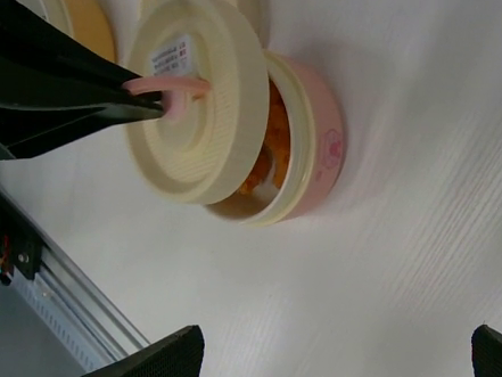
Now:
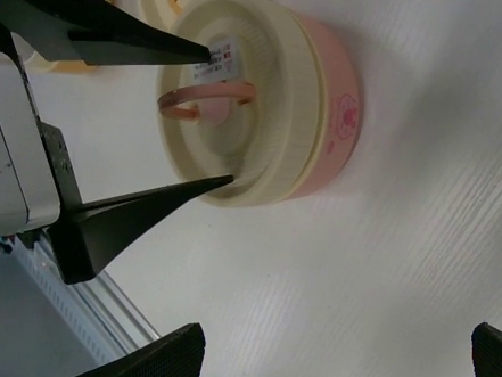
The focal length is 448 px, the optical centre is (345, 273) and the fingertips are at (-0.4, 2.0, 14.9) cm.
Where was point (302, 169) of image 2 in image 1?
[295, 196]
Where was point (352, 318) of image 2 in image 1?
[351, 331]
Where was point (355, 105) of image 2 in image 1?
[340, 138]
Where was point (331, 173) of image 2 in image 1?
[320, 198]
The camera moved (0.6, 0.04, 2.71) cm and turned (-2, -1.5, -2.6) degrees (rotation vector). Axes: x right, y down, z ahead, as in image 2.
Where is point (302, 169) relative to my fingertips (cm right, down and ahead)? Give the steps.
Same point in image 1: (295, 196)
Lens distortion: too large to triangulate
Estimated depth ≈ 24.7 cm
Right of the camera = (x - centre x) × depth / focal length = (302 - 345) × 24.7 / 448 = -2.4 cm
Down from the camera = (y - centre y) × depth / focal length = (169 - 273) × 24.7 / 448 = -5.7 cm
From the fingertips = (right, down, depth) - fingertips = (-2.4, -5.7, 24.7) - (-0.4, 2.0, 14.9) = (-2.0, -7.7, 9.8) cm
Is that point where the fingertips would close? no
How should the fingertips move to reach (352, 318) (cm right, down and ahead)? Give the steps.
Same point in image 1: (351, 331)
Lens distortion: small
With the camera's turn undone = (351, 331) rotated by (2, 1.5, 2.6) degrees = (360, 316)
Parallax in x = 360 - 352 = 8 px, too small to triangulate
Estimated depth ≈ 31.6 cm
Right of the camera = (x - centre x) × depth / focal length = (352 - 345) × 31.6 / 448 = 0.5 cm
Down from the camera = (y - centre y) × depth / focal length = (318 - 273) × 31.6 / 448 = 3.2 cm
From the fingertips = (right, down, depth) - fingertips = (0.5, 3.2, 31.6) - (-0.4, 2.0, 14.9) = (0.9, 1.2, 16.7) cm
Is that point where the fingertips would close? no
